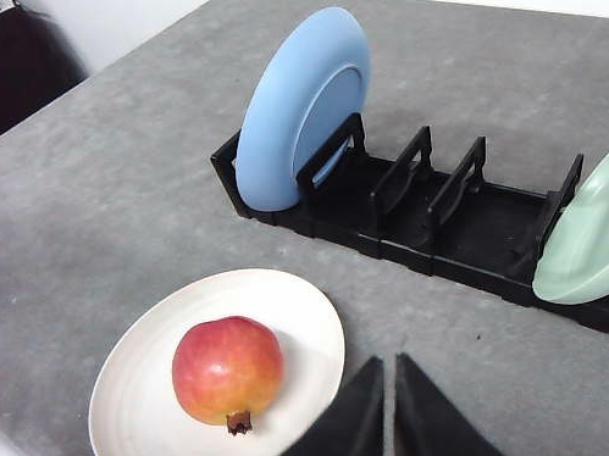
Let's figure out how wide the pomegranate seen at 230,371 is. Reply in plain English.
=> A gripper closing on the pomegranate seen at 230,371 needs an opening of about 7.9 centimeters.
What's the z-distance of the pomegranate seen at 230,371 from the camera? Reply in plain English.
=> The z-distance from the camera to the pomegranate seen at 230,371 is 38.2 centimeters.
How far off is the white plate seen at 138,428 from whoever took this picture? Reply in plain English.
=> The white plate seen at 138,428 sits 42.2 centimeters from the camera.
